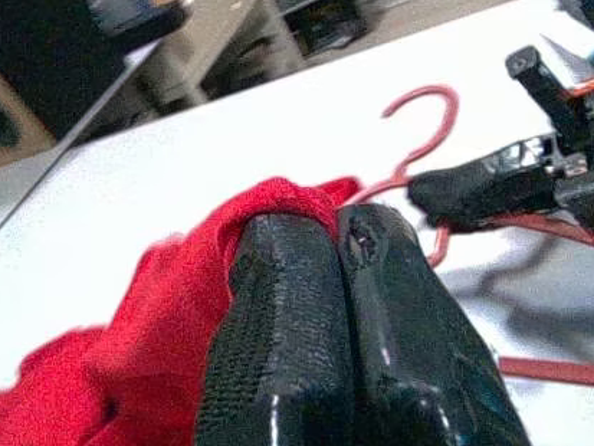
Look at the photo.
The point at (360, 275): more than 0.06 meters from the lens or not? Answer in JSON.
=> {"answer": true}
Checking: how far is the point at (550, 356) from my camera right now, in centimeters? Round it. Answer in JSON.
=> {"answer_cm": 29}
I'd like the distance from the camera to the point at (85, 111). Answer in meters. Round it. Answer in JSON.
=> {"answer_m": 0.98}
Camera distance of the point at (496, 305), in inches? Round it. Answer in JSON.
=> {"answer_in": 13}
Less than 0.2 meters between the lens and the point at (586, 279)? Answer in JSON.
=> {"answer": false}
